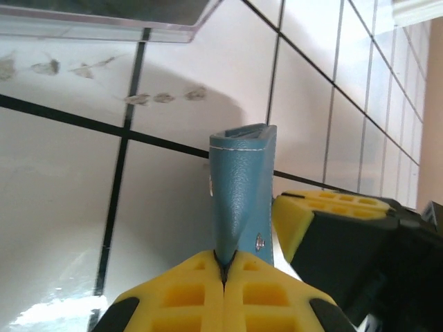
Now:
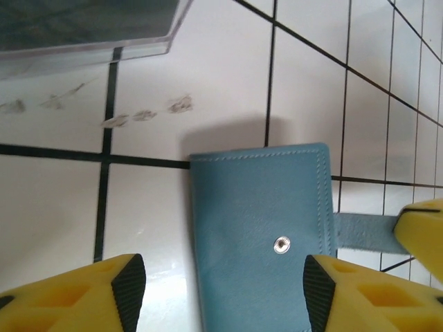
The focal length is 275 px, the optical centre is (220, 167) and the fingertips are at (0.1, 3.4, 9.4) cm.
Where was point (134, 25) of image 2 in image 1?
[166, 10]
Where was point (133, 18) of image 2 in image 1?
[167, 3]
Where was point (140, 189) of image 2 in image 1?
[153, 168]
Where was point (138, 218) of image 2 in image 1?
[148, 198]
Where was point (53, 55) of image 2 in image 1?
[92, 24]
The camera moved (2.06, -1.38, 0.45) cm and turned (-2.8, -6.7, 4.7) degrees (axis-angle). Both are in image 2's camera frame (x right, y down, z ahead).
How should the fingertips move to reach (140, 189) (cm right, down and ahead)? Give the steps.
Match in image 1: (153, 168)
Lens distortion: small
With the camera's turn undone = (153, 168) rotated by (2.8, 6.7, -4.7) degrees = (186, 159)
Parallax in x = 186 - 140 = 46 px
Pixels from centre = 186 - 220 = -34 px
Depth = (focal length × move right - pixels from centre × move ahead) / parallax = (275 × 2.06 - (-34) × 0.45) / 46 = (566.5 - (-15.3)) / 46 = 581.8 / 46 = 12.6 cm
Right of the camera = (x - centre x) × depth / focal length = (140 - 220) × 12.6 / 275 = -3.7 cm
Down from the camera = (y - centre y) × depth / focal length = (189 - 167) × 12.6 / 275 = 1.0 cm
From the fingertips = (right, down, depth) - fingertips = (-3.7, 1.0, 12.6) - (0.1, 3.4, 9.4) = (-3.8, -2.4, 3.2) cm
Between the fingers? no
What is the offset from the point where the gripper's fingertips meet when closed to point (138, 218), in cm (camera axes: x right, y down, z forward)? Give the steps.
Match in image 1: (148, 198)
Lens distortion: small
With the camera's turn undone = (148, 198) rotated by (2.8, 6.7, -4.7) degrees = (184, 188)
Parallax in x = 184 - 138 = 46 px
Pixels from centre = 184 - 220 = -36 px
Depth = (focal length × move right - pixels from centre × move ahead) / parallax = (275 × 2.06 - (-36) × 0.45) / 46 = (566.5 - (-16.2)) / 46 = 582.7 / 46 = 12.7 cm
Right of the camera = (x - centre x) × depth / focal length = (138 - 220) × 12.7 / 275 = -3.8 cm
Down from the camera = (y - centre y) × depth / focal length = (218 - 167) × 12.7 / 275 = 2.4 cm
From the fingertips = (right, down, depth) - fingertips = (-3.8, 2.4, 12.7) - (0.1, 3.4, 9.4) = (-3.9, -1.0, 3.3) cm
Between the fingers? no
